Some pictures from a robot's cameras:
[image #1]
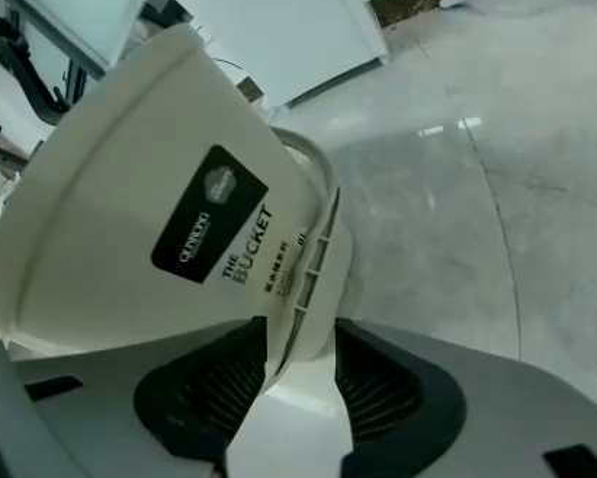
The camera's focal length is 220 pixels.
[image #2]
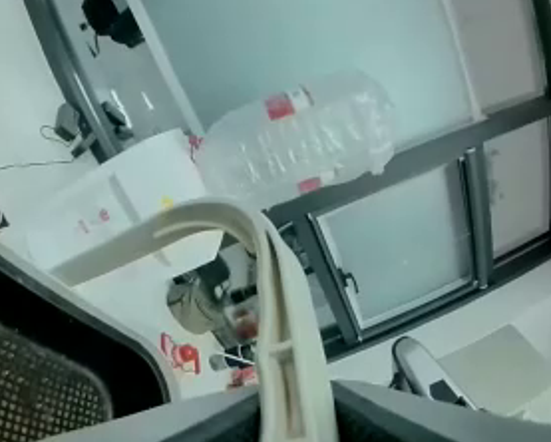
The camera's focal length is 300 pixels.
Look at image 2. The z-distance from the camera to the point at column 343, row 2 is 1.022 m.
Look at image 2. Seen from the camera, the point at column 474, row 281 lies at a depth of 1.522 m.
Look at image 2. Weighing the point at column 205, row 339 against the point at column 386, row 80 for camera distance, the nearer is the point at column 386, row 80.
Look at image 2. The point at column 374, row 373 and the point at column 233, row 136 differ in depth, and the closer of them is the point at column 233, row 136.
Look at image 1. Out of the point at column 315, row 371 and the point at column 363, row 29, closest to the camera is the point at column 315, row 371.
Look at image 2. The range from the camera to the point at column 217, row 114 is 1.175 m.
